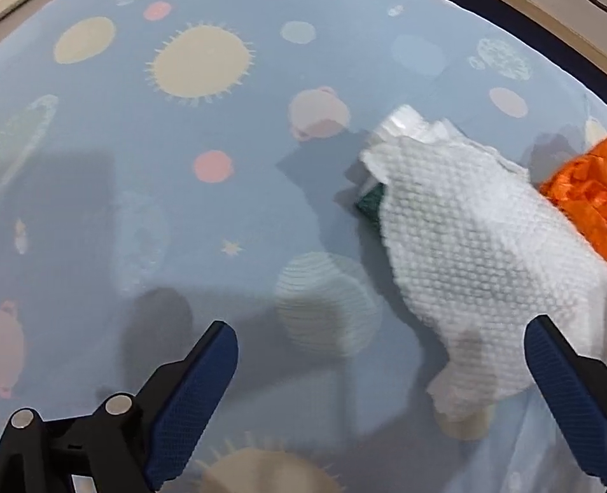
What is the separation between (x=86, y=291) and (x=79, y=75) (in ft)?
0.452

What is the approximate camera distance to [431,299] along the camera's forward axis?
0.148m

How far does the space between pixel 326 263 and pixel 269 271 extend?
1.02 inches

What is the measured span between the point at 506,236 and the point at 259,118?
13.9cm

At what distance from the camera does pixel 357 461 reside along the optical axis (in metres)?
0.147

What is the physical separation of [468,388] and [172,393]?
0.115m

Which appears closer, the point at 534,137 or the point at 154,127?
the point at 154,127

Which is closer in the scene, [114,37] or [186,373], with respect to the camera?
[186,373]

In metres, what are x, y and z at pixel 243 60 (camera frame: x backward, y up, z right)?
(-0.219, 0.111, -0.041)

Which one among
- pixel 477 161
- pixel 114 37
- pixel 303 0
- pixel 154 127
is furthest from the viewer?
pixel 303 0

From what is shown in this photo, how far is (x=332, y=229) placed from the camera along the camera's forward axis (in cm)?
18.5

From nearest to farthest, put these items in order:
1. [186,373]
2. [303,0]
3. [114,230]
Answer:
[186,373] < [114,230] < [303,0]

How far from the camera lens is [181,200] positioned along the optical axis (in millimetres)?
181

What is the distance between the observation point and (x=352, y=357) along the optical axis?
0.538 feet

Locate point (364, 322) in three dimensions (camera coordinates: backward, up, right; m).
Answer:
(-0.170, -0.034, 0.026)

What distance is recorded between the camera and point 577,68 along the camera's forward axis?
274mm

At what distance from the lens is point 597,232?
6.14 inches

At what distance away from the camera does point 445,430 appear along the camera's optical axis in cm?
15.5

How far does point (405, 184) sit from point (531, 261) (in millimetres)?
59

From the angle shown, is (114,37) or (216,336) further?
(114,37)

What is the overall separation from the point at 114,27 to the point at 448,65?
240 mm

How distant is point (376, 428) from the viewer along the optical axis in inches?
6.02

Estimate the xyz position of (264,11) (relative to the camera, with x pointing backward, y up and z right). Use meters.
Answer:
(-0.239, 0.163, -0.034)
